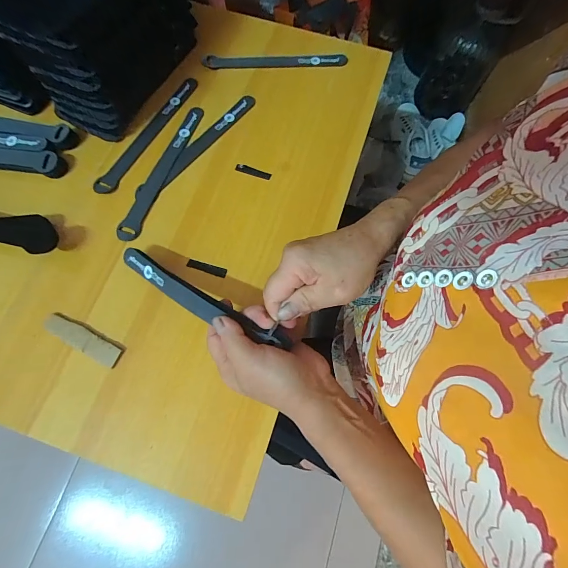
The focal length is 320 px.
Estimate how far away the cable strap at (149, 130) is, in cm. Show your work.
Edge pixels: (197, 82), (98, 193)
Physical size ~ 18.5 cm
Size in the image = sqrt((197 - 98)**2 + (193 - 82)**2) = 149 px
Distance = focal length * physical size / size in the image = 320 * 18.5 / 149 = 39.7 cm
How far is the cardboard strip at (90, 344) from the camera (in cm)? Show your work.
Edge pixels: (48, 318), (119, 359)
Physical size ~ 8.4 cm
Size in the image = sqrt((119 - 48)**2 + (359 - 318)**2) = 82 px
Distance = focal length * physical size / size in the image = 320 * 8.4 / 82 = 32.8 cm
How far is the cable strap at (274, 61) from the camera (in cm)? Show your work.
Edge pixels: (201, 63), (348, 60)
Physical size ~ 19.8 cm
Size in the image = sqrt((348 - 201)**2 + (63 - 60)**2) = 147 px
Distance = focal length * physical size / size in the image = 320 * 19.8 / 147 = 43.1 cm
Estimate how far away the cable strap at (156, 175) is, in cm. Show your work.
Edge pixels: (194, 107), (122, 240)
Physical size ~ 17.9 cm
Size in the image = sqrt((194 - 122)**2 + (240 - 107)**2) = 151 px
Distance = focal length * physical size / size in the image = 320 * 17.9 / 151 = 37.9 cm
